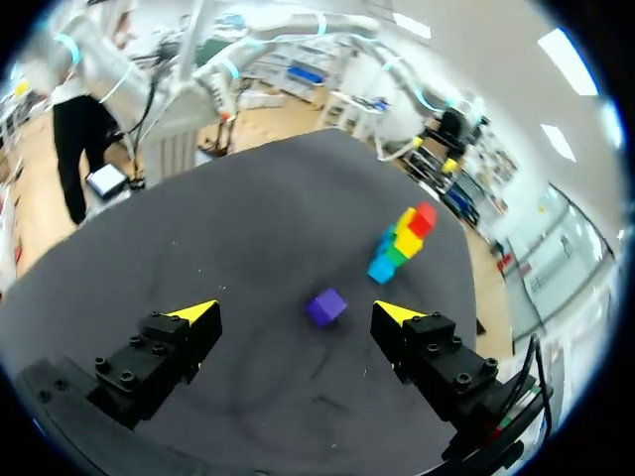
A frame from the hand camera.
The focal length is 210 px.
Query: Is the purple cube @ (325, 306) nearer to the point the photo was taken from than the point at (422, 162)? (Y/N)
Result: Y
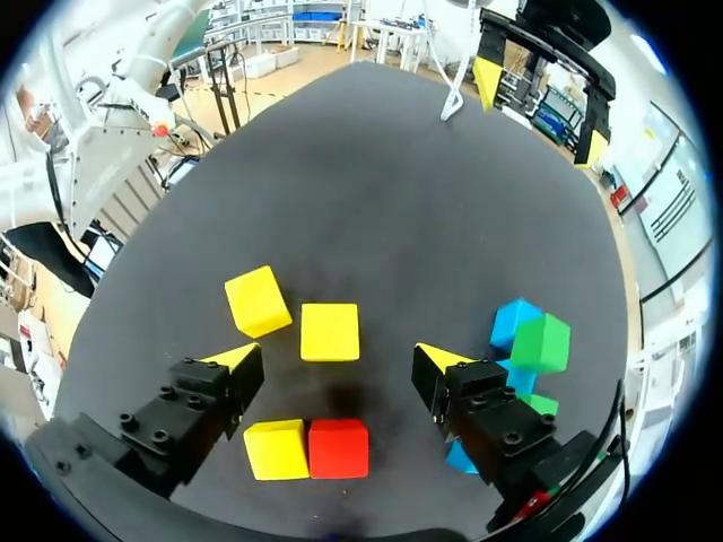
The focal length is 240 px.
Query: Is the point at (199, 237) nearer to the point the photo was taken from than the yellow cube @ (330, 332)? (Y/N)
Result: N
